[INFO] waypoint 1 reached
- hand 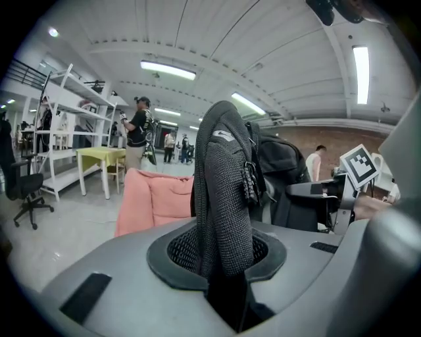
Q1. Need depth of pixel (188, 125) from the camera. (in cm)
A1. 580

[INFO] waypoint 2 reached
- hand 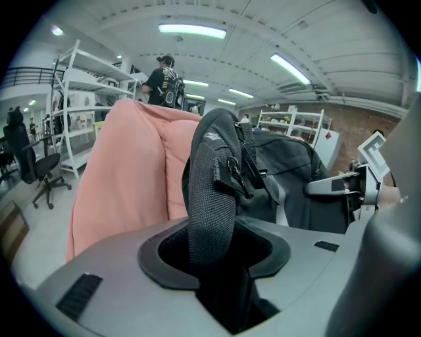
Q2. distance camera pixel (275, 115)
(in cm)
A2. 359

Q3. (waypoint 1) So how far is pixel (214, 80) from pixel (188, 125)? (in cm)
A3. 397

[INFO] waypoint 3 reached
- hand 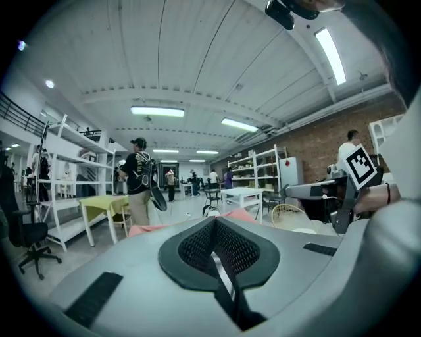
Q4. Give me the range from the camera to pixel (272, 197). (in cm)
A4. 239

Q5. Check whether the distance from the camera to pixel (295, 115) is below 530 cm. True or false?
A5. True.

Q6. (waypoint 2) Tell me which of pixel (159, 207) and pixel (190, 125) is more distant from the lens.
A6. pixel (190, 125)

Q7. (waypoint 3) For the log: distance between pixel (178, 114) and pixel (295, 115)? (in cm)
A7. 362

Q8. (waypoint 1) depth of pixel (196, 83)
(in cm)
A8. 242

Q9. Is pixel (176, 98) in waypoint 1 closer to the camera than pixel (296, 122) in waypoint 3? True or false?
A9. False.

